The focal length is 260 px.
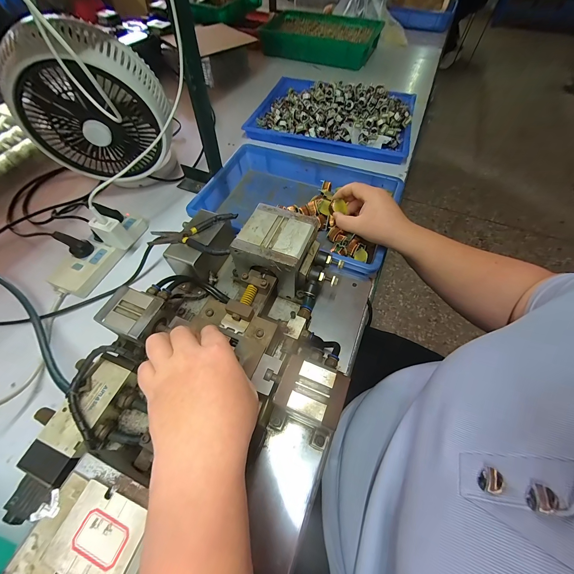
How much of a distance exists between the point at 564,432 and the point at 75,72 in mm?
660

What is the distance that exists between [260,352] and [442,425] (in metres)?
0.183

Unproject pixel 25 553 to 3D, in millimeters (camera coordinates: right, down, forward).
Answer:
(-187, 191, 183)

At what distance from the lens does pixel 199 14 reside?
1009 millimetres

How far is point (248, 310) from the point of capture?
12.32 inches

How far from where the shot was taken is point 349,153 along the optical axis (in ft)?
2.109

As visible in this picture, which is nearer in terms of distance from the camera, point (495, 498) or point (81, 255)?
point (495, 498)

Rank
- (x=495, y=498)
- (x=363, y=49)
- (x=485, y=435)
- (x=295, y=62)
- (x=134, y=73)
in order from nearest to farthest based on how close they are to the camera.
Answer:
(x=495, y=498) < (x=485, y=435) < (x=134, y=73) < (x=363, y=49) < (x=295, y=62)

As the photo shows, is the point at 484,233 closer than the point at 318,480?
No

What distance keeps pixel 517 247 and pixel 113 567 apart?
6.275 feet

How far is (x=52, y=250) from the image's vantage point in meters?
0.497

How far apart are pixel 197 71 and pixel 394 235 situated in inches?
15.46

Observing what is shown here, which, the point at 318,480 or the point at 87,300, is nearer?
the point at 318,480

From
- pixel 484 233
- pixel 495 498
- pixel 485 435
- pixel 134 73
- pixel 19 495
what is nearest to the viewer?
pixel 495 498

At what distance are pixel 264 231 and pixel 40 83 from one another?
41.7cm

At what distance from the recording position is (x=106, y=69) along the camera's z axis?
1.257 ft

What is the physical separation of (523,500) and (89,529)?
28.3 cm

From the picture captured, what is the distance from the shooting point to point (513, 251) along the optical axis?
1.407 meters

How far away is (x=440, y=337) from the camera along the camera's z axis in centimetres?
113.1

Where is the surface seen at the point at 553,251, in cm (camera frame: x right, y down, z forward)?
(142.3, -19.0, 136.0)

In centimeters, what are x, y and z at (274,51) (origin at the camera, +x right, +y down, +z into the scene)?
(-5.1, -93.3, 101.3)

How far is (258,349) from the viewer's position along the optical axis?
29.7 centimetres

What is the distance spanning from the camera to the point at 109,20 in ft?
3.000
